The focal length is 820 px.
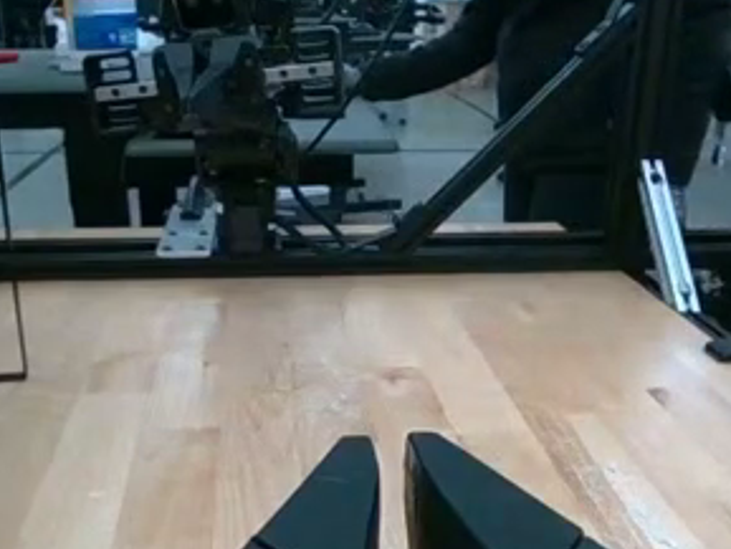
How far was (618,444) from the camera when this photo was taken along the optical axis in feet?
1.584

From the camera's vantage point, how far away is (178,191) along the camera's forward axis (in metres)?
1.082

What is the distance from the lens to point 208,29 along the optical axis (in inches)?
22.71

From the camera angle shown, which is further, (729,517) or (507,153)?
(507,153)

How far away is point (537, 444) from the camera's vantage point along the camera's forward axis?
0.479 m

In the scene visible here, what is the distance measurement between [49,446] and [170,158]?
0.651 m

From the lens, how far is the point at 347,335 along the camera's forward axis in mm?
627

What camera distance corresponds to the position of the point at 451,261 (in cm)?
78.1

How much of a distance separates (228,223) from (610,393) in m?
0.381

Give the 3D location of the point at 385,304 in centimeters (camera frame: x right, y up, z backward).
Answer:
(1.6, -2.6, -69.6)

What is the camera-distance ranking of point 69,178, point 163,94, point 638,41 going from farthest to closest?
point 69,178 → point 638,41 → point 163,94

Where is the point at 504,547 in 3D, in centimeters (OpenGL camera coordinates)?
(1.2, -2.4, -7.2)

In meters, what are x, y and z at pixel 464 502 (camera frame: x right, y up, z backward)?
(0.010, -0.023, -0.083)

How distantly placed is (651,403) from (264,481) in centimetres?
26.1

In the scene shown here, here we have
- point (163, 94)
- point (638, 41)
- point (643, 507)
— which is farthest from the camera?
point (638, 41)

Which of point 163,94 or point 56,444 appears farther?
point 163,94

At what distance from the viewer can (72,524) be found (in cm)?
38.6

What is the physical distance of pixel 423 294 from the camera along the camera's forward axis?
0.719m

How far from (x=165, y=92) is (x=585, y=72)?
374 mm

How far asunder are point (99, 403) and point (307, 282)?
10.61 inches

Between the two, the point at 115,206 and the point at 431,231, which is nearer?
the point at 431,231

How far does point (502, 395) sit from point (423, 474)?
0.459 metres

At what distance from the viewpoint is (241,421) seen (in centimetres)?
49.4
